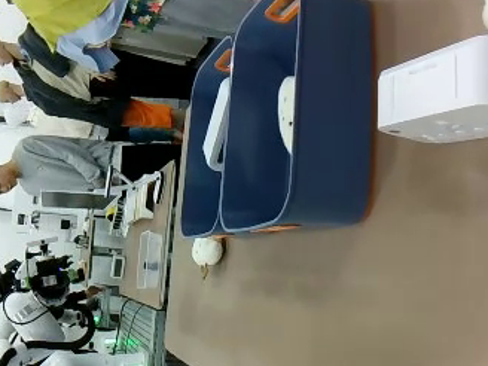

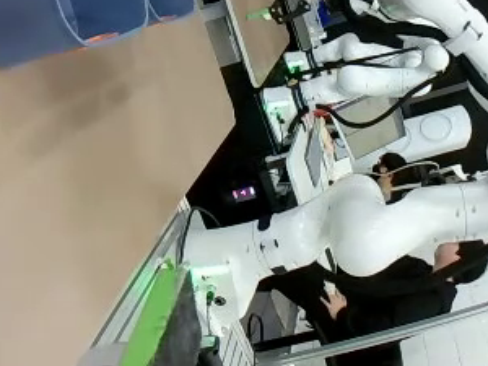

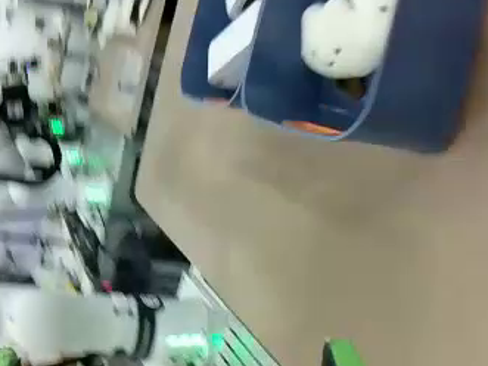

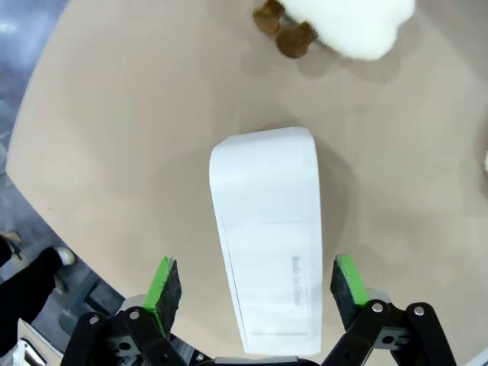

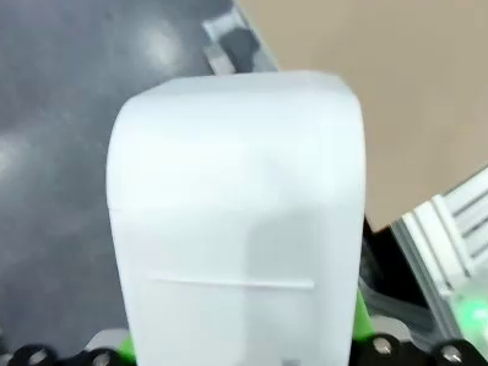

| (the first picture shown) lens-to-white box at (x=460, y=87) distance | 32.4 cm |
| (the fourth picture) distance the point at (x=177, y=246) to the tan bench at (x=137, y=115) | 10.5 cm |
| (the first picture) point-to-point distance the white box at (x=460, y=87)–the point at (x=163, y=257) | 191.7 cm |
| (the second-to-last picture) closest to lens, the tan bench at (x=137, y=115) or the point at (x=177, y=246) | the tan bench at (x=137, y=115) |
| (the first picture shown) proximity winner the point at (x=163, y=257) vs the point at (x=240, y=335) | the point at (x=240, y=335) |
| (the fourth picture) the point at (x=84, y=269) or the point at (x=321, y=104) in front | the point at (x=321, y=104) |
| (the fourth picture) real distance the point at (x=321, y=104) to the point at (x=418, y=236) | 12.4 cm |
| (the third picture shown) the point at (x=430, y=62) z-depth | 35.0 cm |
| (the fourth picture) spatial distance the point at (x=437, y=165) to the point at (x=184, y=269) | 21.2 cm |
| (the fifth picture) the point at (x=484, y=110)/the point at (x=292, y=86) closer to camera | the point at (x=292, y=86) |
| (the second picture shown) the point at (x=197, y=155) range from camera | 92.3 cm |
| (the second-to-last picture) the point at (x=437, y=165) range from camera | 16.1 cm |
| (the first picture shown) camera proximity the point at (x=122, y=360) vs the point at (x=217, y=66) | the point at (x=217, y=66) |
